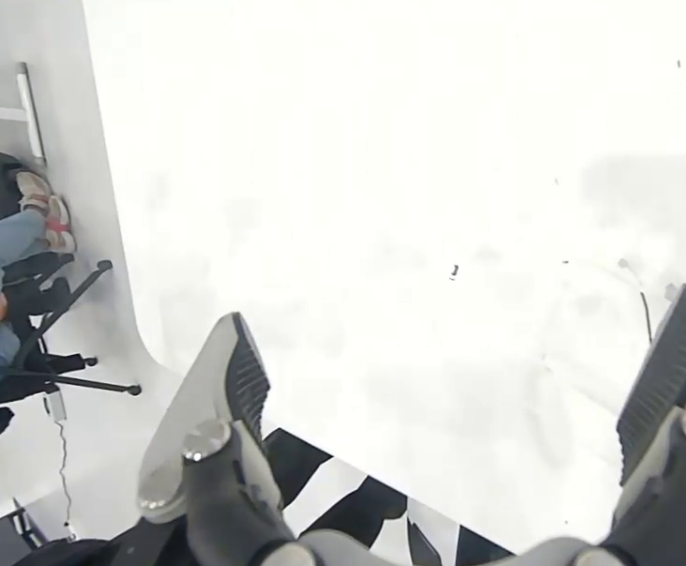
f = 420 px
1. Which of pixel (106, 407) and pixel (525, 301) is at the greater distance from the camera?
pixel (106, 407)
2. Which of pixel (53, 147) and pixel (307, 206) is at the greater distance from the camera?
pixel (53, 147)
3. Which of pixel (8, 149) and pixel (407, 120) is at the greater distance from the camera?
pixel (8, 149)
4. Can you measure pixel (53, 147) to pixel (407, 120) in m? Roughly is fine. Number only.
2.7
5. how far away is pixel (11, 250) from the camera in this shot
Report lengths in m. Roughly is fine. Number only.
2.4
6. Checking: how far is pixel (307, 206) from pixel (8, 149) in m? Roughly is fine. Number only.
3.1
